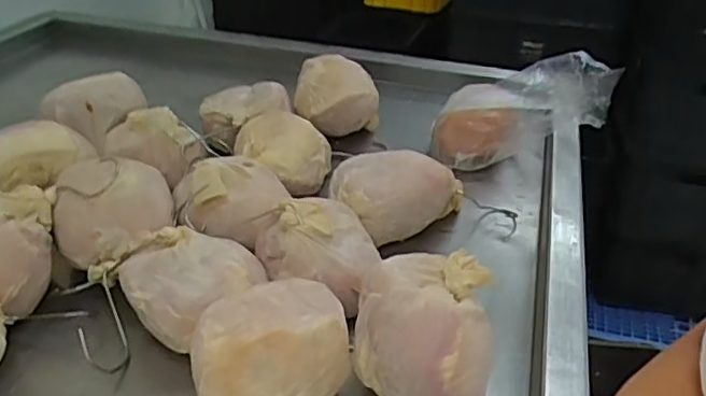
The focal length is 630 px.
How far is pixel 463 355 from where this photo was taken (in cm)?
49.2

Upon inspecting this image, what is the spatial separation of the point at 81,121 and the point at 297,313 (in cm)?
51.7

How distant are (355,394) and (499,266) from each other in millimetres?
262

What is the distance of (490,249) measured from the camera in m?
0.74

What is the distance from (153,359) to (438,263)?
0.30 meters

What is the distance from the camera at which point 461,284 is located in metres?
0.52

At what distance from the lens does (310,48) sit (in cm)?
118.5

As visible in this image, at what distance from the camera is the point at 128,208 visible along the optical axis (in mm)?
648

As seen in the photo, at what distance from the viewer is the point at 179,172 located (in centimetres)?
79.1

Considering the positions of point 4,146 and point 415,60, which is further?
point 415,60

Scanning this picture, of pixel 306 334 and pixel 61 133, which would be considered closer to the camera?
pixel 306 334

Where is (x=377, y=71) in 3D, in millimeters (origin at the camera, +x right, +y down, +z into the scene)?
(46, -240, 1202)

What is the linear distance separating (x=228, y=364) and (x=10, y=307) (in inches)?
10.45

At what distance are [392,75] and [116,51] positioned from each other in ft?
2.05

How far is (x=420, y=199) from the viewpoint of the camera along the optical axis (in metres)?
0.72

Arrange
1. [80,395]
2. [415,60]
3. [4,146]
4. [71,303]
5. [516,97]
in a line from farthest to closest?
[415,60]
[516,97]
[4,146]
[71,303]
[80,395]

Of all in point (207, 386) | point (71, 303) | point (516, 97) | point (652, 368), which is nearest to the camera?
point (652, 368)

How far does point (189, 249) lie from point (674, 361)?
1.370 feet

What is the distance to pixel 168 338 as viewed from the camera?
58.2 cm

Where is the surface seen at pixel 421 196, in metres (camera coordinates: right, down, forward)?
(0.077, -0.002, 0.719)

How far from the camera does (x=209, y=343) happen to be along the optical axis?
491mm

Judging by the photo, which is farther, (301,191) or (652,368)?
(301,191)

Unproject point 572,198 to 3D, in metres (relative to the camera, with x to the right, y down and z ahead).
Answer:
(0.263, 0.001, 0.761)
